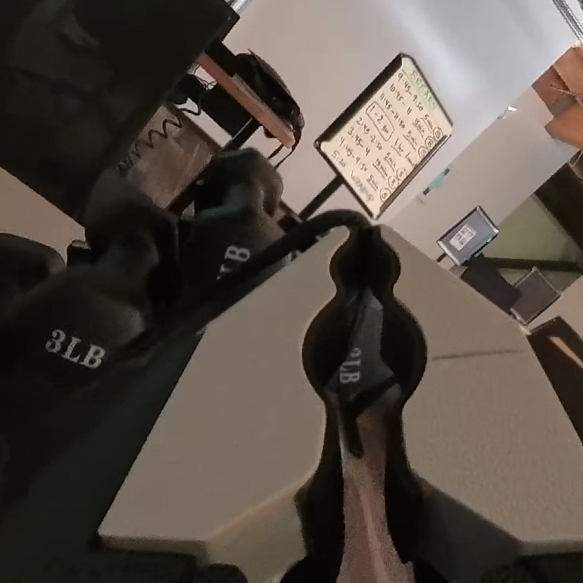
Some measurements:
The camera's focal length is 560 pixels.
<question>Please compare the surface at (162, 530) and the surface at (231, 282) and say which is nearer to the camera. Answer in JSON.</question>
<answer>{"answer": "surface at (162, 530)"}</answer>
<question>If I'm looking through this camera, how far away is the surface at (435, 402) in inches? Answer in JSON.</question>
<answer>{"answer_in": 3.2}</answer>
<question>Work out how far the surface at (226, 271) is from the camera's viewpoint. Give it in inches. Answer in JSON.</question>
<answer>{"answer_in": 11.2}</answer>
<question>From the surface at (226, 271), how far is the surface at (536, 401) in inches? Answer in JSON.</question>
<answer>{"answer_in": 8.6}</answer>
